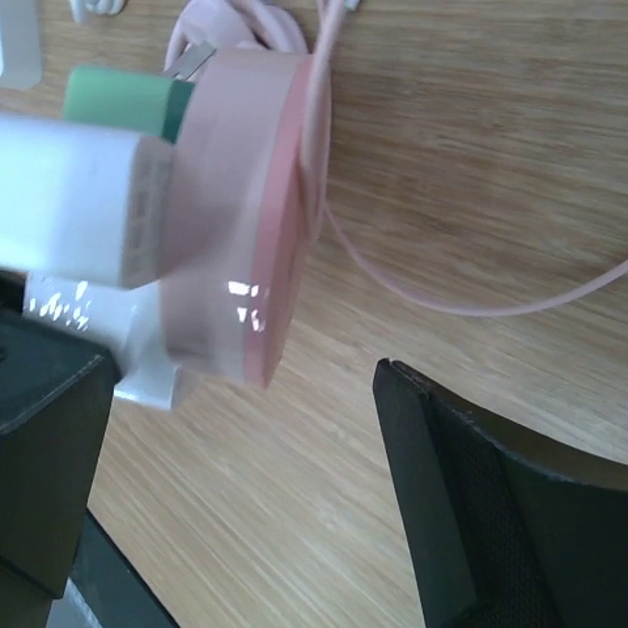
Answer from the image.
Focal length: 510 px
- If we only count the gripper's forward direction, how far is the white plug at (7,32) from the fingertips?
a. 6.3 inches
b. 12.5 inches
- b.
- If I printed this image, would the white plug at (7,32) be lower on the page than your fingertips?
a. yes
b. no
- b.
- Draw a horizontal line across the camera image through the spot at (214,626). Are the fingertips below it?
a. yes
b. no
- b.
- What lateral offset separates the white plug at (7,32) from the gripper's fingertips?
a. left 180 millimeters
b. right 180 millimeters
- a.
